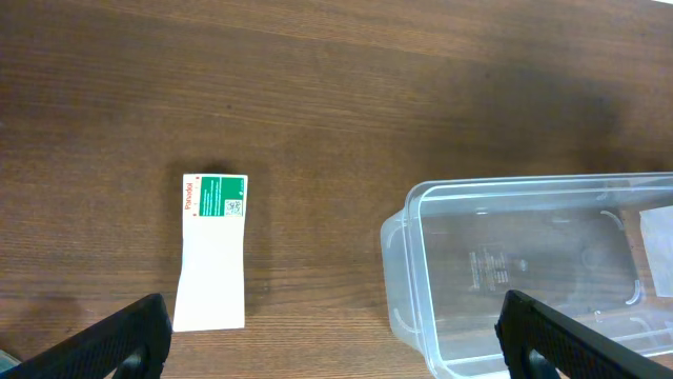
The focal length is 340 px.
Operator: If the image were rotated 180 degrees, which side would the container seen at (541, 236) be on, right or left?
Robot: left
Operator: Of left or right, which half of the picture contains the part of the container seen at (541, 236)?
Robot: right
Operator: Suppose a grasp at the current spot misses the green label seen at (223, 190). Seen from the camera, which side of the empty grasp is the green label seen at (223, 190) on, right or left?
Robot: left
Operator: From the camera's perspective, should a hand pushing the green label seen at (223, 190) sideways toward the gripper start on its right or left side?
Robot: left
